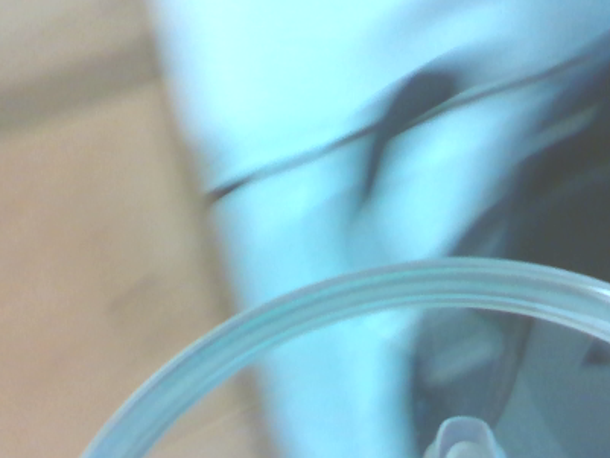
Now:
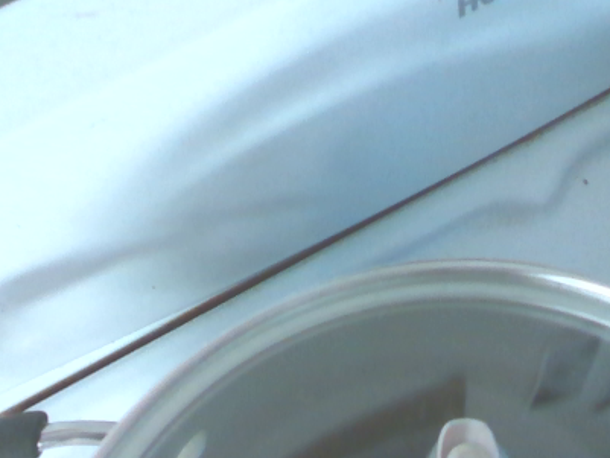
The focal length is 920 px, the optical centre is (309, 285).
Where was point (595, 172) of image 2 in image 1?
out of view
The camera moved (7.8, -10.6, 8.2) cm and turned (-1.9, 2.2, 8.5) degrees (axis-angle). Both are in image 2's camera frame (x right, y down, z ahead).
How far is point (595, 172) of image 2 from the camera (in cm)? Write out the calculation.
Same point in image 1: out of view, so can't triangulate
Depth ≈ 30.9 cm
